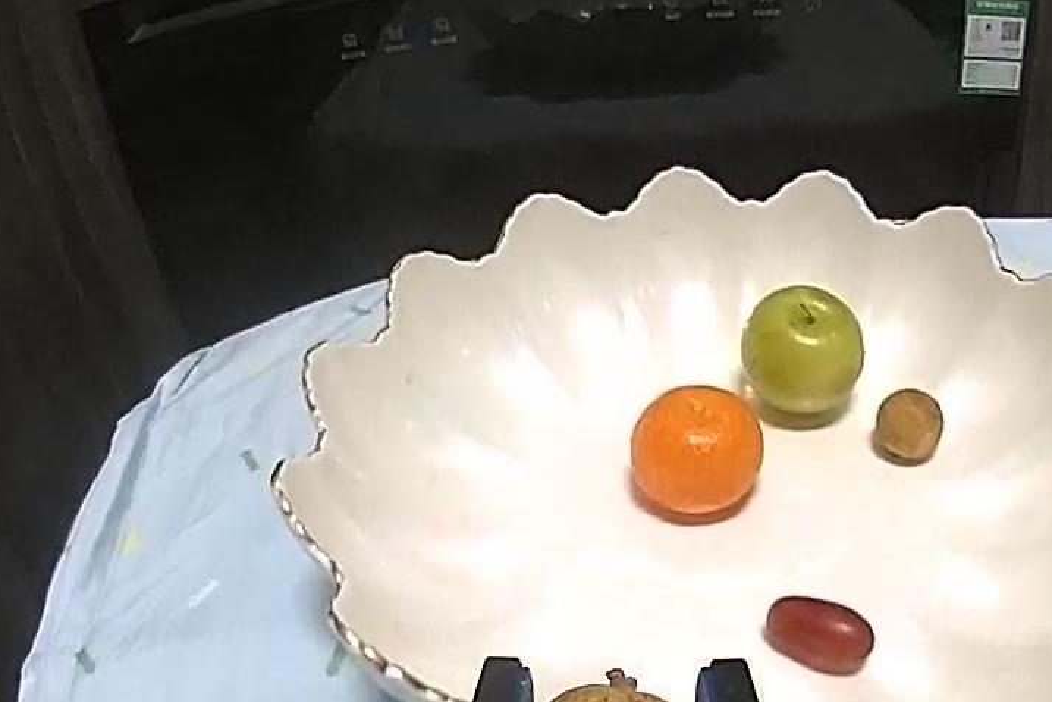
If a gradient fades the image to black at its bottom edge, which of the green apple or the red oblong fruit located at 823,635 would be dimmed more?
[1] the red oblong fruit
[2] the green apple
1
Pulling the green apple toward the side edge of the photo it's farthest from: left or right?
[1] right
[2] left
2
